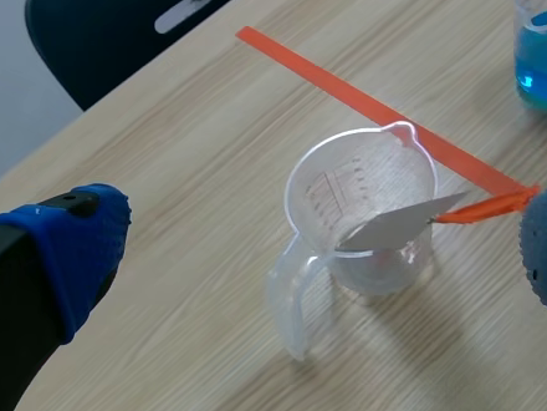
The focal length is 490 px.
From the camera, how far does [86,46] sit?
0.695 meters

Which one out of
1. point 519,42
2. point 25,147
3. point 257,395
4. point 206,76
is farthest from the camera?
point 25,147

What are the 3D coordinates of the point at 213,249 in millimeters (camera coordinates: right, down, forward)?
(-51, 37, 413)

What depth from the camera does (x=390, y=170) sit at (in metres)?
0.328

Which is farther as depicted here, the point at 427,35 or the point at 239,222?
the point at 427,35

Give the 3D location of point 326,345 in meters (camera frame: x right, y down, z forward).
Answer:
(0.037, 0.097, 0.337)

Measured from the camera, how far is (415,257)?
0.307 m

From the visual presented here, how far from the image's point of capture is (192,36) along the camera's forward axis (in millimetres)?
605

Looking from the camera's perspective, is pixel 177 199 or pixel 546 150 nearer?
pixel 546 150

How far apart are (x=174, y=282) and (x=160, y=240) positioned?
4.7 centimetres

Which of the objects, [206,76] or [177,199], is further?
[206,76]

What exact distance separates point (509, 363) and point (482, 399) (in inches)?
1.10

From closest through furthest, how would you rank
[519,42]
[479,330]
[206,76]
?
[479,330] < [519,42] < [206,76]

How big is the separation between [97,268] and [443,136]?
35.8 centimetres

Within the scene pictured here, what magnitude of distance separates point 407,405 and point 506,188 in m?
0.175

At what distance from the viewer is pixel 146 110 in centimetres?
55.1

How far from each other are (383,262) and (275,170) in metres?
0.185

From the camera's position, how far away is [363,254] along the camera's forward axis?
270 millimetres

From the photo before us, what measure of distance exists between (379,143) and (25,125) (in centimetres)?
103.3

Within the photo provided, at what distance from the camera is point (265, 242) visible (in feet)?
1.318

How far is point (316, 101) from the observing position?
475 mm

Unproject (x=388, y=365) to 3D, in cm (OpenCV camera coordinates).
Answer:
(7.5, 10.4, 31.6)

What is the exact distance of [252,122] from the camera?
48.6 cm
